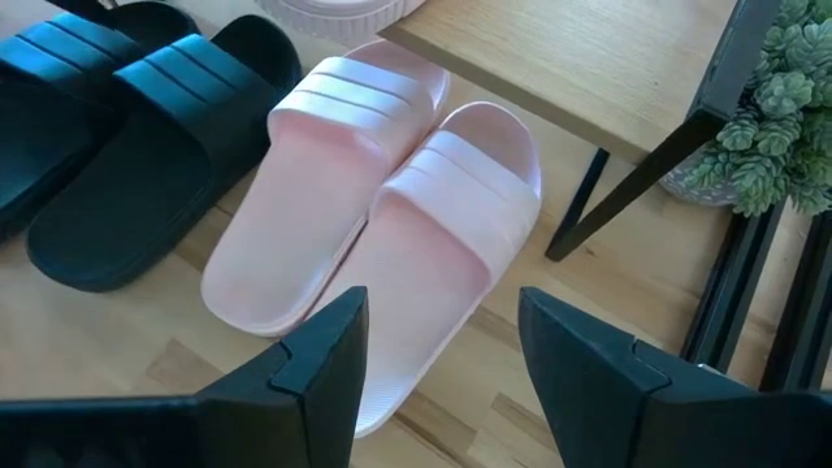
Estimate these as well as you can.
Operator: In a sideways sweep starting at the far right edge of the camera view, does the gripper line up with the green plant after or before its current spot?
Robot: Before
Operator: If the gripper closed right now aiming at the green plant, on which side of the green plant, from the camera's view, would the gripper close, right or left?
Robot: Left
